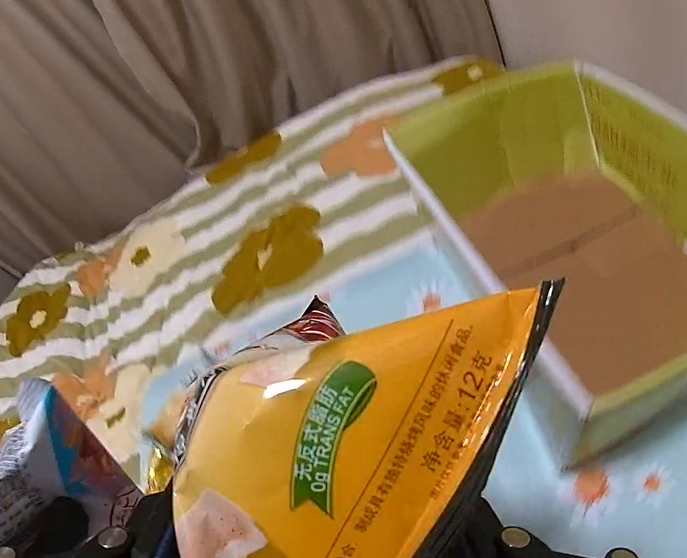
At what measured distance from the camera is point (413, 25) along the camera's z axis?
44.71 inches

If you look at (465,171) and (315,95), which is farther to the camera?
(315,95)

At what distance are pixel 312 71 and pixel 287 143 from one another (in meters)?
0.346

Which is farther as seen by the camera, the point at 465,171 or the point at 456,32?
the point at 456,32

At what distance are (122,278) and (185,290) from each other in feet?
1.043

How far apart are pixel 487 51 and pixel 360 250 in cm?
101.3

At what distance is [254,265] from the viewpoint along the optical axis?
2.565 feet

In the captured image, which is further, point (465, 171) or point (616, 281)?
point (465, 171)

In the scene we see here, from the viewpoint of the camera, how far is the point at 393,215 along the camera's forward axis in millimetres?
724

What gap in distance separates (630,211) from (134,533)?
1.463ft

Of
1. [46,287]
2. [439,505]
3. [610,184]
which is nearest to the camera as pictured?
[439,505]

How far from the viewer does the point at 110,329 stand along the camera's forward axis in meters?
0.874

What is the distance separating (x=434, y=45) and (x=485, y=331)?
144.6 centimetres

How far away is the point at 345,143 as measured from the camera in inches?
37.61

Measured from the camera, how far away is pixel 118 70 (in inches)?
37.41

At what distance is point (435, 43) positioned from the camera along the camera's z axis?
119.6 centimetres

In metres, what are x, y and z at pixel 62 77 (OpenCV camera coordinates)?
(-0.822, -0.682, 0.887)

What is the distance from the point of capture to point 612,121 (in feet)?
1.037

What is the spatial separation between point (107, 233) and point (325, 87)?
94.4 centimetres

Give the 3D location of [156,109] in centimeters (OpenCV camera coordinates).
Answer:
(-56.7, -56.5, 108.4)

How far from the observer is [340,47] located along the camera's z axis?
1.164 m

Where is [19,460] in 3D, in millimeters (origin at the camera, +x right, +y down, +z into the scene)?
(-126, 65, 104)

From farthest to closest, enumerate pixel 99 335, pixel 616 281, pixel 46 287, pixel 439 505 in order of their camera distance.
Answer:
pixel 46 287, pixel 99 335, pixel 616 281, pixel 439 505
